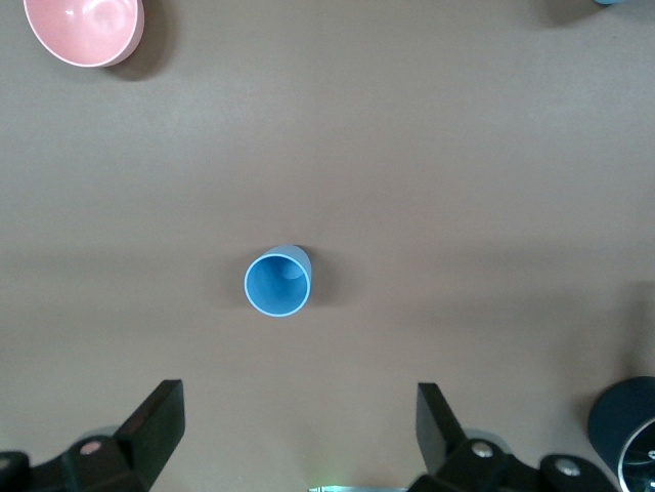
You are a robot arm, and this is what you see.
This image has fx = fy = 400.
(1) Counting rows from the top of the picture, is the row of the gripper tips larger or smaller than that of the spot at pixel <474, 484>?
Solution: The row number is smaller for the gripper tips.
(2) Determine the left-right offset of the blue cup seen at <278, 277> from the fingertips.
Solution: About 5.7 cm to the left, I think.
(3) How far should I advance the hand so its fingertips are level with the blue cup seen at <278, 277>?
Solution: 39.4 cm or so.
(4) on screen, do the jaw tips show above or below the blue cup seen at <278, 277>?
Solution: In the picture, the jaw tips are below the blue cup seen at <278, 277>.
